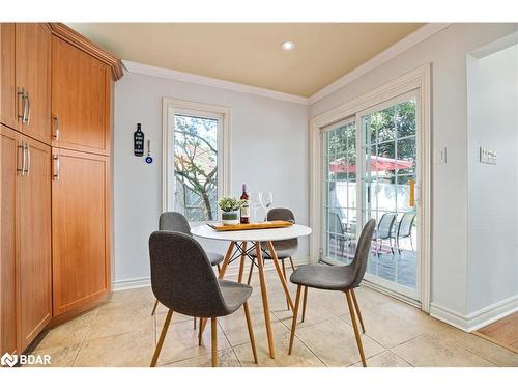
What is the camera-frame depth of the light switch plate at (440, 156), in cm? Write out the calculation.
Edge pixels: (440, 147), (440, 164)
True size across the line of sight ~ 13.1 cm
Apparent size = 164 - 147 = 17 px
Focal length ~ 240 px
Depth = focal length * true size / apparent size = 240 * 13.1 / 17 = 184.9 cm
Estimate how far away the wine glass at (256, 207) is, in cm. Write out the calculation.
Edge pixels: (255, 192), (256, 222)
True size across the line of sight ~ 24.4 cm
Apparent size = sqrt((256 - 255)**2 + (222 - 192)**2) = 30 px
Depth = focal length * true size / apparent size = 240 * 24.4 / 30 = 195.2 cm
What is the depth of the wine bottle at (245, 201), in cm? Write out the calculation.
Edge pixels: (244, 183), (244, 223)
True size across the line of sight ~ 31.1 cm
Apparent size = 223 - 183 = 40 px
Depth = focal length * true size / apparent size = 240 * 31.1 / 40 = 186.6 cm
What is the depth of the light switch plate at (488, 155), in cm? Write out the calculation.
Edge pixels: (486, 148), (486, 164)
True size across the line of sight ~ 12.0 cm
Apparent size = 164 - 148 = 16 px
Depth = focal length * true size / apparent size = 240 * 12.0 / 16 = 180.0 cm
